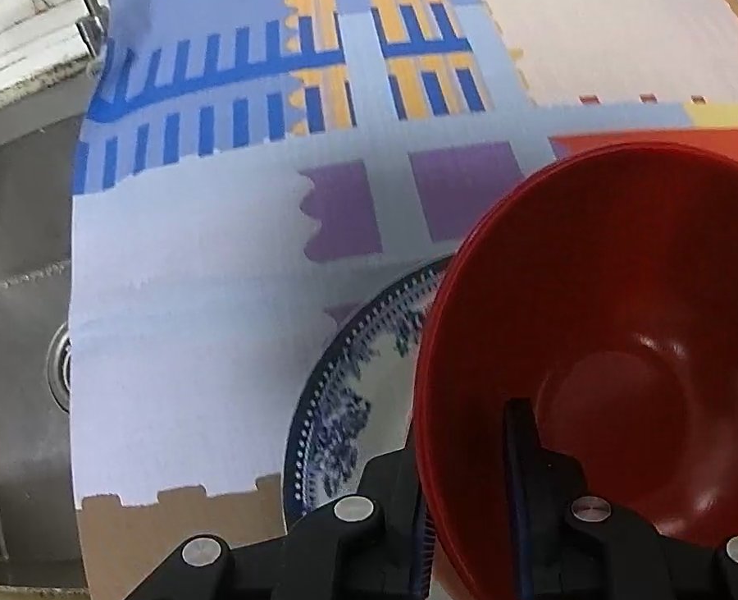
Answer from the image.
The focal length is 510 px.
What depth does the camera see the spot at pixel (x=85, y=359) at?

roughly 24.8 cm

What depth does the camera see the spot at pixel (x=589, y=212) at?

roughly 11.5 cm

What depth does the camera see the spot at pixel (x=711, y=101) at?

roughly 29.7 cm

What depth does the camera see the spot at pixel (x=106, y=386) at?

roughly 24.0 cm

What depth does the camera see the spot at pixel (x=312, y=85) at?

roughly 30.1 cm

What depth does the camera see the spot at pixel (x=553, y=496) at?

roughly 8.0 cm

